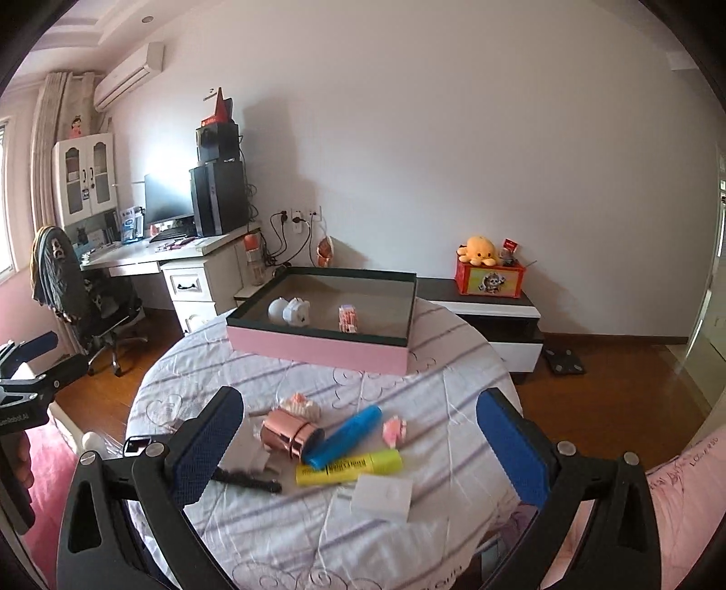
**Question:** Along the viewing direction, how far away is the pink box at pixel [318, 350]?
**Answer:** Roughly 385 mm.

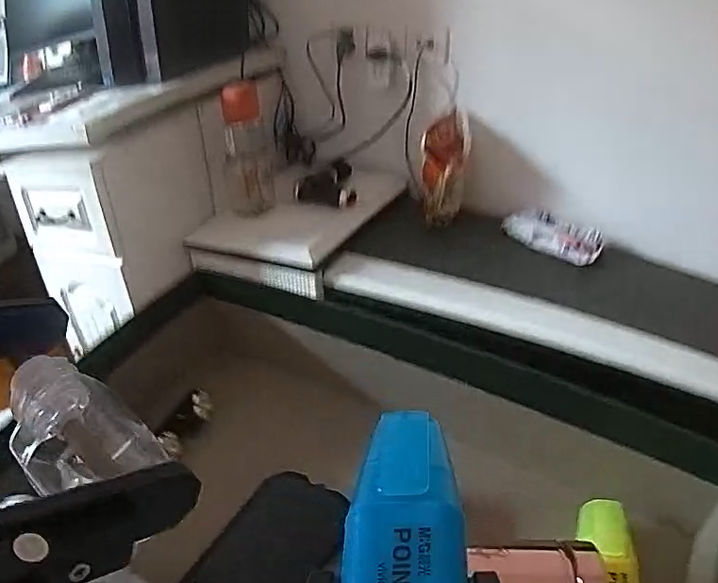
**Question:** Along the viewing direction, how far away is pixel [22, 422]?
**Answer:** Roughly 139 mm.

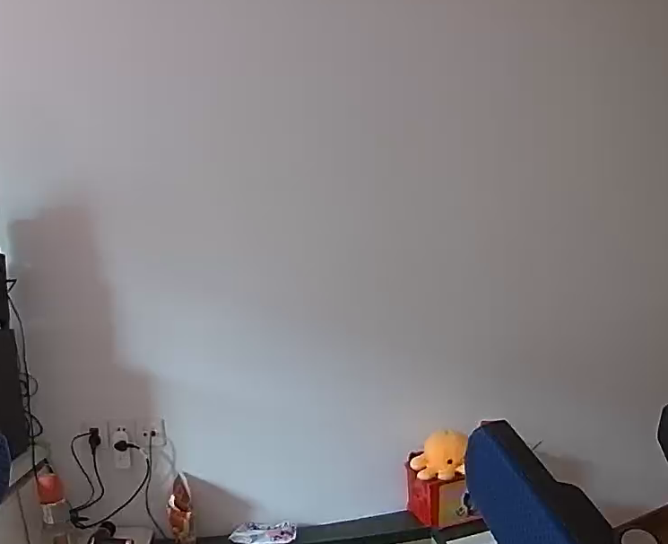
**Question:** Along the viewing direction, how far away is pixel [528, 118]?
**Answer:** Roughly 1896 mm.

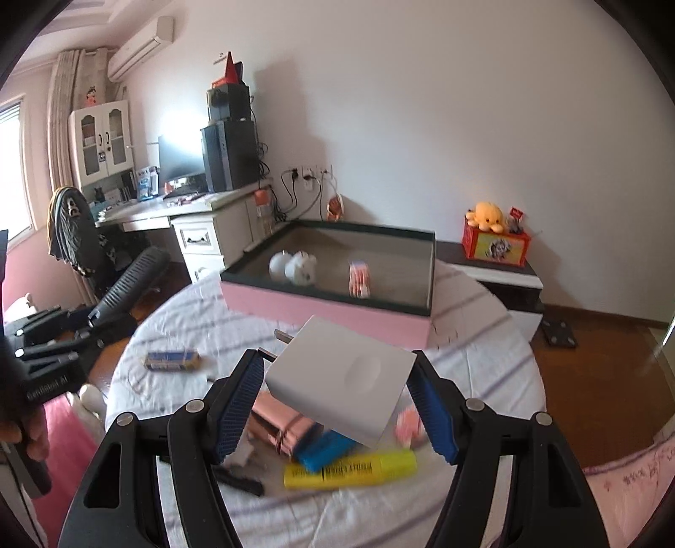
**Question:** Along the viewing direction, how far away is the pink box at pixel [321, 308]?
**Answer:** Roughly 301 mm.

